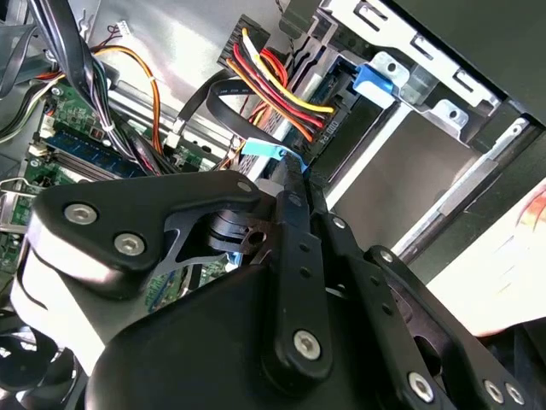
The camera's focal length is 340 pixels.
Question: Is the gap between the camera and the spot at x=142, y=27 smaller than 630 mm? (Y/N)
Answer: Y.

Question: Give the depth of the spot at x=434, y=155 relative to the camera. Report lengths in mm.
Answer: Its depth is about 202 mm.

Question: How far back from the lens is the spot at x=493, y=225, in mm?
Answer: Its depth is about 156 mm.

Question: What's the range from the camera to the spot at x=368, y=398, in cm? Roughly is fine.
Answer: Roughly 7 cm from the viewpoint.

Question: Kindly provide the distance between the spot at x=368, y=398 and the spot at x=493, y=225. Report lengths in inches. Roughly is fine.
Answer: Roughly 5 in.

